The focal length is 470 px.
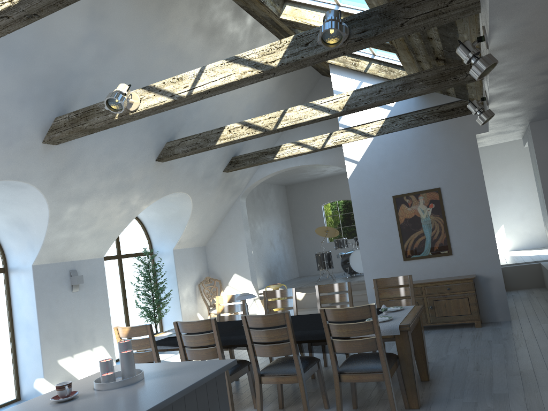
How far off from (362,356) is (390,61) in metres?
5.02

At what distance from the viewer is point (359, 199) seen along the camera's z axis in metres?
7.81

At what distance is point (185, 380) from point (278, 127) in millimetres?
4115

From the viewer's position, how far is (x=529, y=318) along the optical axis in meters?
6.83

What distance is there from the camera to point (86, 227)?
6895 mm

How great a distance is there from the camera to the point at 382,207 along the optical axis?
7655 mm

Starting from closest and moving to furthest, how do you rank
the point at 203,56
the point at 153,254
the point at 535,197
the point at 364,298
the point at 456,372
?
the point at 456,372
the point at 203,56
the point at 153,254
the point at 364,298
the point at 535,197

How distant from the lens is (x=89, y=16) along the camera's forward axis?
4.74 meters

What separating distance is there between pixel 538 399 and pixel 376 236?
3.96 meters

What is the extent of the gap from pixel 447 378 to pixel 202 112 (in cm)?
489

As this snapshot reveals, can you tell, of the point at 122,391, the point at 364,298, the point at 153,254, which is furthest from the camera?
the point at 364,298

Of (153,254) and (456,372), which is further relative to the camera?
(153,254)

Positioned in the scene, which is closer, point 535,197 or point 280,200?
point 535,197

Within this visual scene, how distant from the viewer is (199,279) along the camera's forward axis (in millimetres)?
10085

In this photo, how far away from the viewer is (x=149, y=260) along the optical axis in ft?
29.4

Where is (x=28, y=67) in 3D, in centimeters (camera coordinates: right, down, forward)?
(-238, -134, 460)

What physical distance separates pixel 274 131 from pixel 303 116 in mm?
470

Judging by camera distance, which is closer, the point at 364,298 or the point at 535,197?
the point at 364,298

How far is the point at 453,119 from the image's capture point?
7.23 m

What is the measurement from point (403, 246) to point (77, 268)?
5058mm

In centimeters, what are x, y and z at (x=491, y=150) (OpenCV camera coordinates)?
(590, -150, 1287)

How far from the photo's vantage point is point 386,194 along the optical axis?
7.63 metres

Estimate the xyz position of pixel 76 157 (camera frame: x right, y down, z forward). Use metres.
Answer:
(-2.43, -0.60, 5.84)
